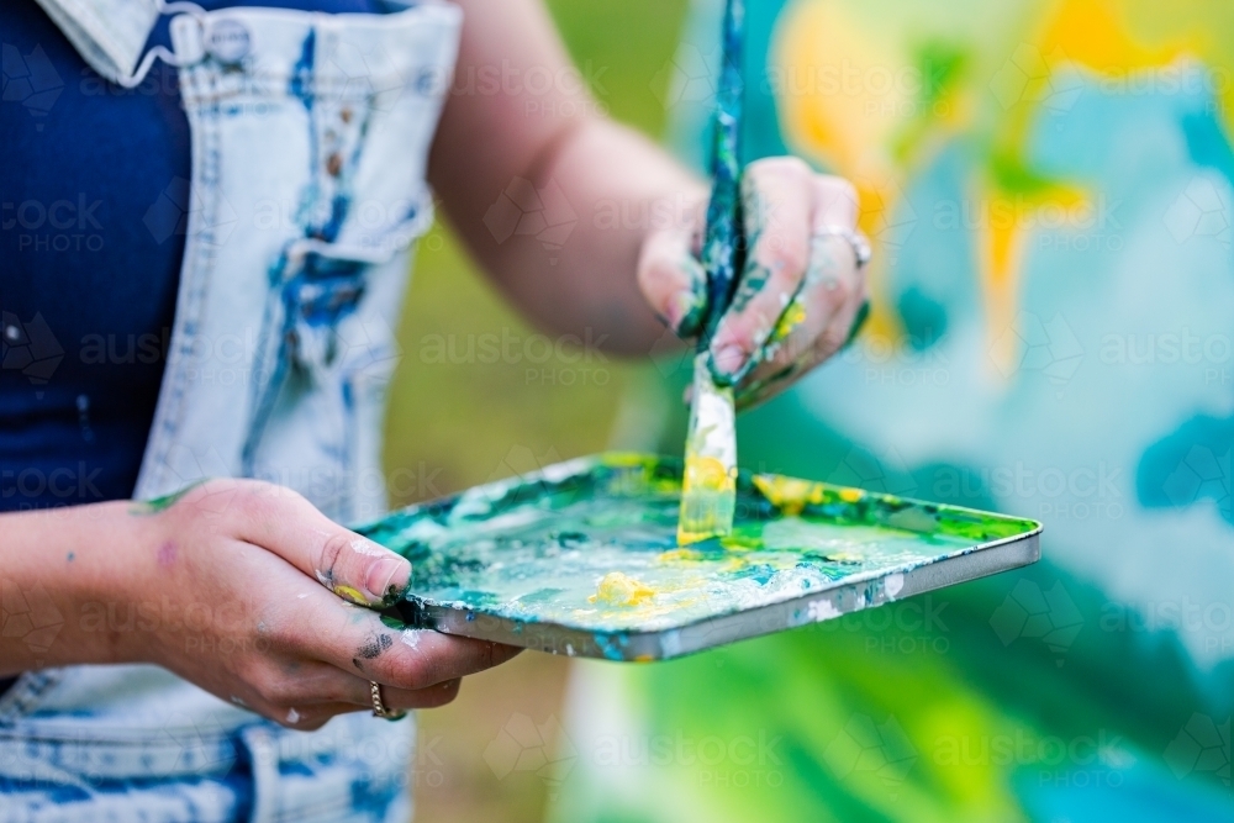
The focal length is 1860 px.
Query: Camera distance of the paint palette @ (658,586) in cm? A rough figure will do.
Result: About 71 cm.
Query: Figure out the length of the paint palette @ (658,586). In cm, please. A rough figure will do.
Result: About 27 cm.
